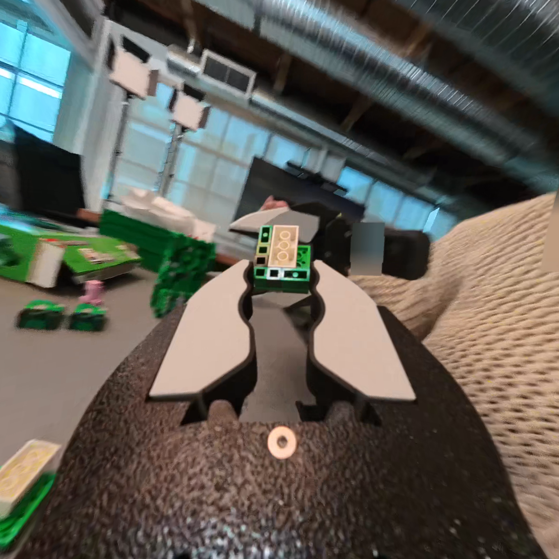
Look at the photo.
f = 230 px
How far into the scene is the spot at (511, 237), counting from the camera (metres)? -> 0.26 m.
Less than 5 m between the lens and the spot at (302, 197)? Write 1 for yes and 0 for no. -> 1
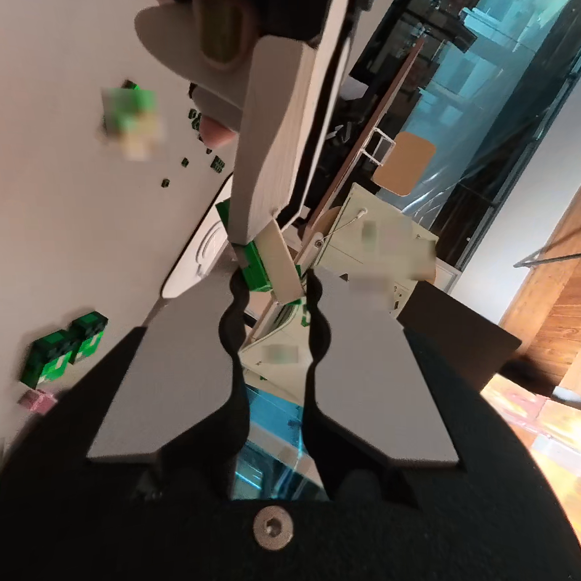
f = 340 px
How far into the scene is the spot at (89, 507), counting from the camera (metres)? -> 0.05 m.
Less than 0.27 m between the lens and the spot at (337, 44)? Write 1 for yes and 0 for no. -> 1
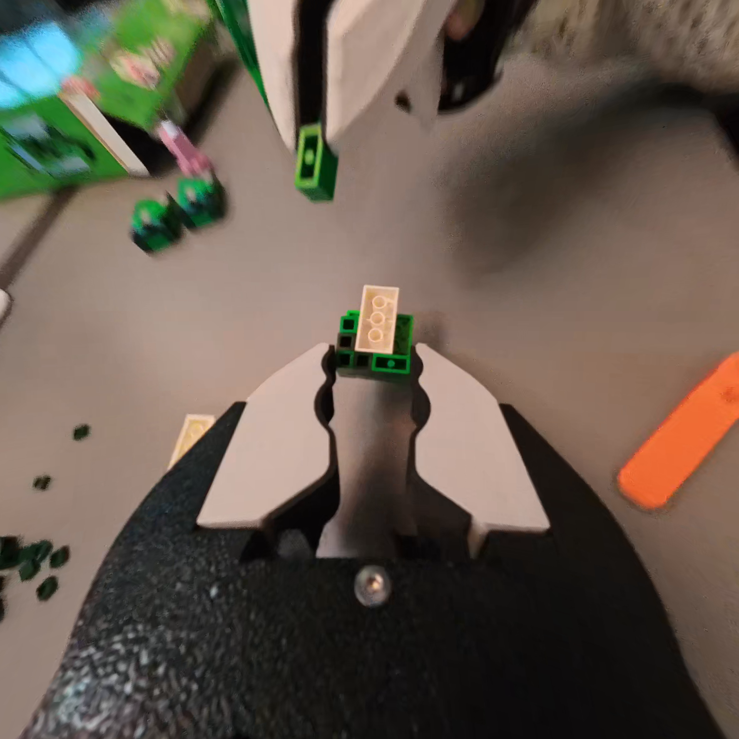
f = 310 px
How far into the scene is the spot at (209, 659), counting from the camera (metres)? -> 0.04 m.
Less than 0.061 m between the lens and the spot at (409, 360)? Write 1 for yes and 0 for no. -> 0
